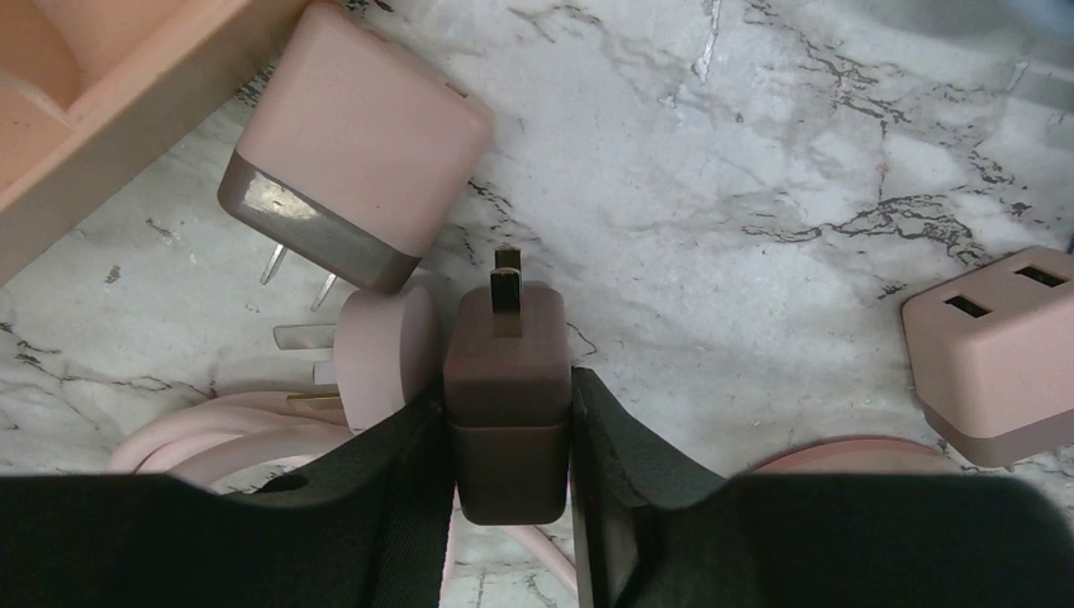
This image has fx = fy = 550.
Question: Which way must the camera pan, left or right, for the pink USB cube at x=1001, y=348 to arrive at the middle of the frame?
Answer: Right

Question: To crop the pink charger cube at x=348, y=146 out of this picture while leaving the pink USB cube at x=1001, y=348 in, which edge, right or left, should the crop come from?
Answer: Left

